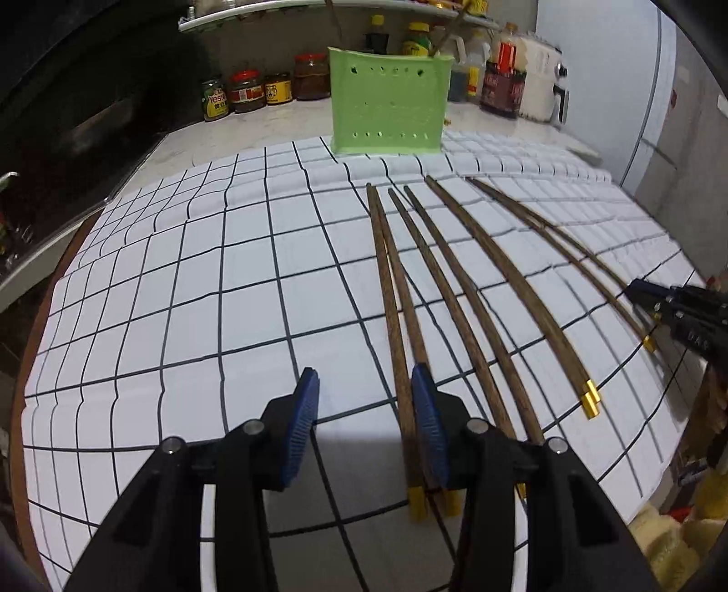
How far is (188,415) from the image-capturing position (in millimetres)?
113

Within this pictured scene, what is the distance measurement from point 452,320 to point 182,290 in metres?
0.177

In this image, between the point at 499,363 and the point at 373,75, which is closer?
the point at 499,363

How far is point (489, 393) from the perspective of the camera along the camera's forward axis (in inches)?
4.88

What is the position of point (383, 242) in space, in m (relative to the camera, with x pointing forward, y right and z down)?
(0.196, 0.015, -0.046)

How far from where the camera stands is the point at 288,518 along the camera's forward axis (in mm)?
90

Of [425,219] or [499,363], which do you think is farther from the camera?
[425,219]

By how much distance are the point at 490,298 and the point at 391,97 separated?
24.5 centimetres

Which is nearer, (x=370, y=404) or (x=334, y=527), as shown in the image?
(x=334, y=527)

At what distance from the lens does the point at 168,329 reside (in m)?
0.145

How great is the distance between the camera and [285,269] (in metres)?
0.177

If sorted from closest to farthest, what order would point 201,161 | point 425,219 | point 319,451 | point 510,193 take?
point 319,451 < point 425,219 < point 510,193 < point 201,161

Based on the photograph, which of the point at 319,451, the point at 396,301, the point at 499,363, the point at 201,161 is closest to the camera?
the point at 319,451

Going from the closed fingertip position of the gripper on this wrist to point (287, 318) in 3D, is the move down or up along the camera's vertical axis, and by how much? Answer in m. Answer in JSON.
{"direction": "up", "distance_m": 0.028}

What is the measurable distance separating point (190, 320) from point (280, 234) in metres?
0.091

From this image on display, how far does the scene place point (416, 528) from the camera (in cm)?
8.8

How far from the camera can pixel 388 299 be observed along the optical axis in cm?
16.2

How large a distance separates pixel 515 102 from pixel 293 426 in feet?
2.699

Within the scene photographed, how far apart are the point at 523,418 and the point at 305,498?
109 mm

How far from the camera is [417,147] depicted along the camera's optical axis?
301 mm

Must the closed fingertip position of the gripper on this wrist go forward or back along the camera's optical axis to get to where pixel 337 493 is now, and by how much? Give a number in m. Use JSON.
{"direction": "back", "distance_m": 0.032}

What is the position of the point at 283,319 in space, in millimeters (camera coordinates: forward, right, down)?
(152, -44, 7)

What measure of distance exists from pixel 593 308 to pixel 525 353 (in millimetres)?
88

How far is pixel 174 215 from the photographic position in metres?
0.214

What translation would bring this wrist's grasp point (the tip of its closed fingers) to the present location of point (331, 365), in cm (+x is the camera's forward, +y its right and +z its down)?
(0.5, -1.6, -0.6)

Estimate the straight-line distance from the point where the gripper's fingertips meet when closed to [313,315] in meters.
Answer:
0.047

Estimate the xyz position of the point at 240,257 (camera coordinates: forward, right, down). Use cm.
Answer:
(18.4, -8.7, -3.5)
